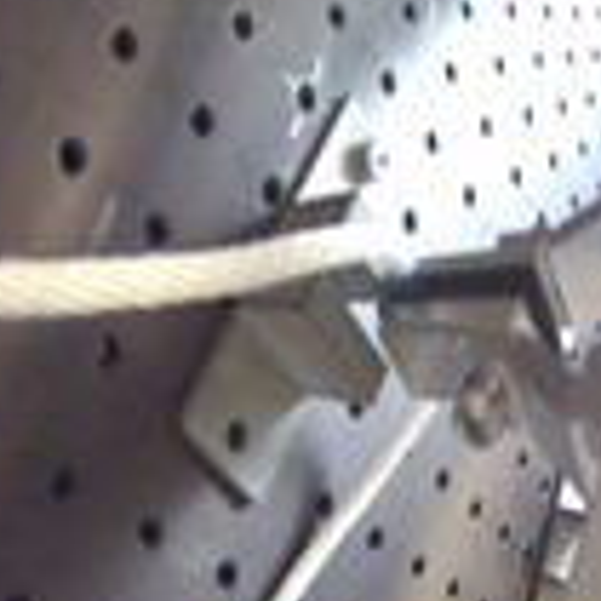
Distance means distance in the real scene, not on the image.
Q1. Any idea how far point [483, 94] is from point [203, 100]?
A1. Around 12.2 centimetres.

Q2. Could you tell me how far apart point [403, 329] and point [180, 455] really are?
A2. Around 5.8 centimetres.

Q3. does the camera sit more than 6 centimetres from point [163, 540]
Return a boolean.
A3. True

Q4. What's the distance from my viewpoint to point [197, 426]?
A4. Around 14.0 centimetres.

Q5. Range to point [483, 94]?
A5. Around 22.0 centimetres.

